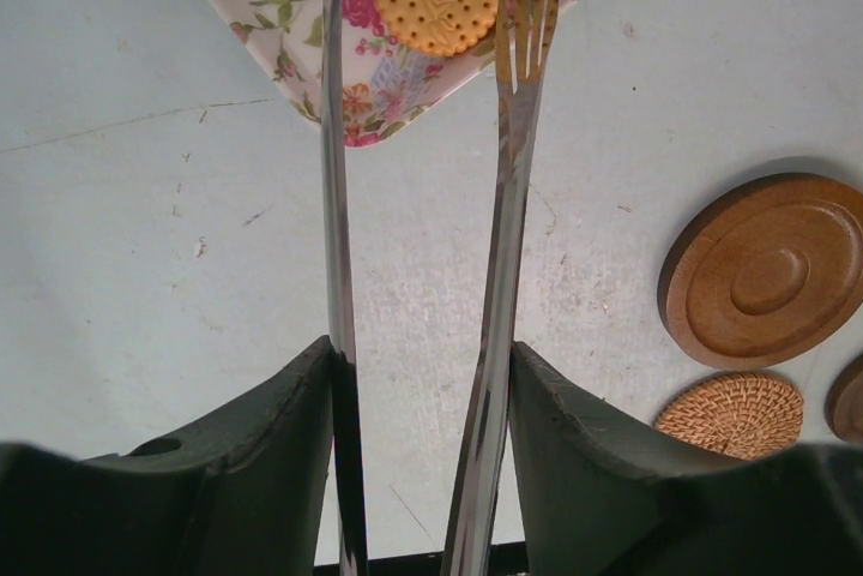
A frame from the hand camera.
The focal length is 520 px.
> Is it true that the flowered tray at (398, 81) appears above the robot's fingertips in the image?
Yes.
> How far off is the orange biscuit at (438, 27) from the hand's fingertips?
4.9 in.
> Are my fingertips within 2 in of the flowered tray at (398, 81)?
No.
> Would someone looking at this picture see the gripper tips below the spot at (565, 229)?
Yes.
